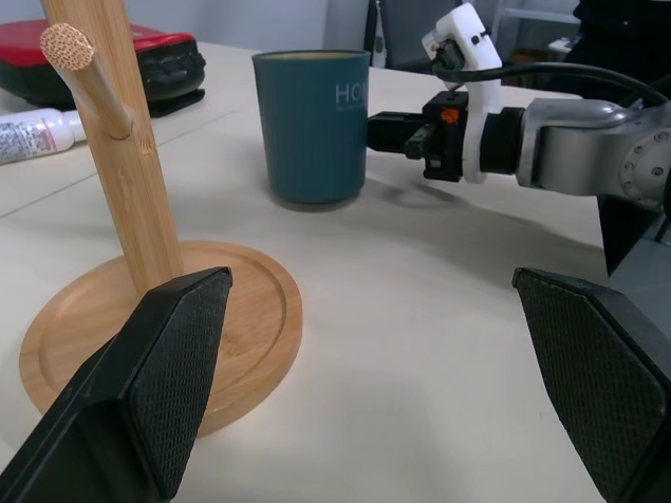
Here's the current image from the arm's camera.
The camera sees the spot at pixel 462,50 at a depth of 26.0cm.
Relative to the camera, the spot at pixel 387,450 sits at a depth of 16.2cm.
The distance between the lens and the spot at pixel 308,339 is 21.0cm.
